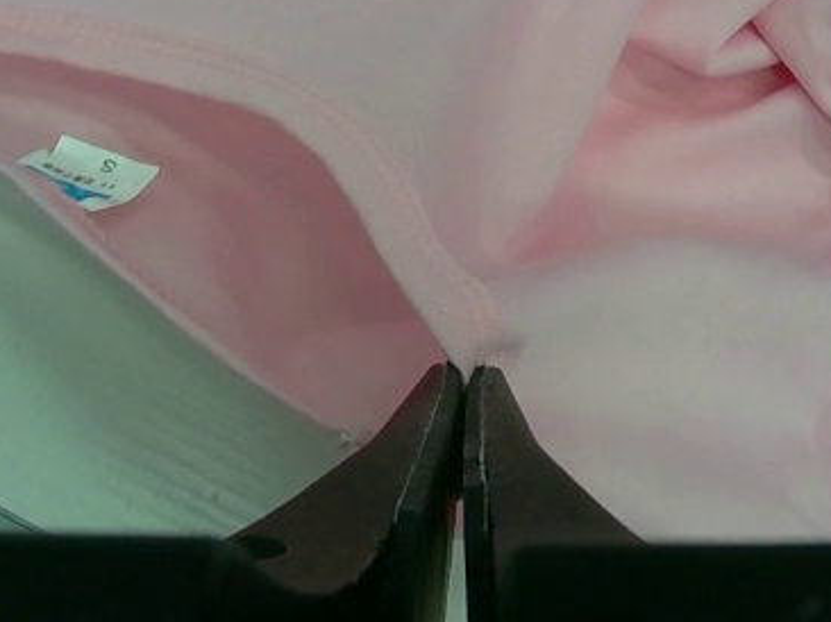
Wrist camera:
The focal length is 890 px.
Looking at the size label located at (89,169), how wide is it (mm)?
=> 16 mm
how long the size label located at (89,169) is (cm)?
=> 2.8 cm
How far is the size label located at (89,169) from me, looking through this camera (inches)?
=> 9.0 in
